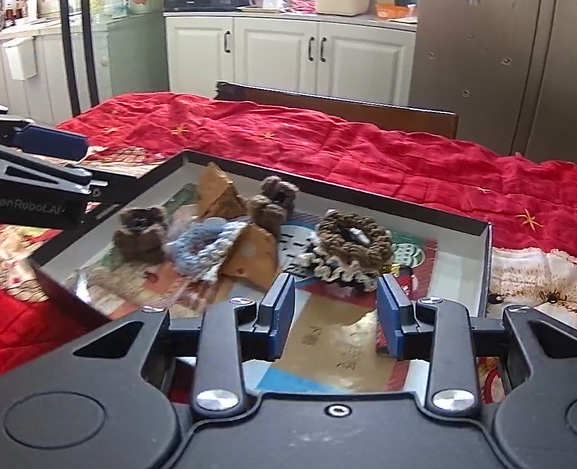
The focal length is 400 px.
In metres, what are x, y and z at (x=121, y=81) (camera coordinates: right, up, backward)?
(-0.965, 0.821, -2.014)

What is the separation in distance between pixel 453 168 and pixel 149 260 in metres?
0.362

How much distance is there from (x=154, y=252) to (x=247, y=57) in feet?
5.729

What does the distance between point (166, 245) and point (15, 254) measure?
0.576 ft

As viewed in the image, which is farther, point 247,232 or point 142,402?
point 247,232

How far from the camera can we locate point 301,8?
5.540 ft

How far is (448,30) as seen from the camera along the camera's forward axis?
1.101 metres

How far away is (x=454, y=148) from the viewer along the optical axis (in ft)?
1.639

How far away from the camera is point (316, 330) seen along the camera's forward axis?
27.2cm

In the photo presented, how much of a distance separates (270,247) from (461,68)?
116.7 centimetres

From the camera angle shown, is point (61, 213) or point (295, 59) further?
point (295, 59)

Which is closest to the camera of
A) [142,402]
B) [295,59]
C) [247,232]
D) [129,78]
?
[142,402]

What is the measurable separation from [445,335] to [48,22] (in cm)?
297.8

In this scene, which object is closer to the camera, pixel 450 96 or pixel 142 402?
pixel 142 402

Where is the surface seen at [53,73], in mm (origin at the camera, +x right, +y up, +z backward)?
(-1620, 1005, -2220)

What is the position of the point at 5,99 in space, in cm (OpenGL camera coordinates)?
(-247.1, 102.9, -267.2)

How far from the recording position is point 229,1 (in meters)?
1.721

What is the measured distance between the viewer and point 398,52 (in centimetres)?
153.0

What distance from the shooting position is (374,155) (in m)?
0.493

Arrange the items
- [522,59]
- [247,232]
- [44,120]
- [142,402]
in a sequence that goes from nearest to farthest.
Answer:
[142,402] < [247,232] < [522,59] < [44,120]

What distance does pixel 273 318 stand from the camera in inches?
4.08

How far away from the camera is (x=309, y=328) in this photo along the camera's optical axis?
275mm

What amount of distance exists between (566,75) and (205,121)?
1.152 metres
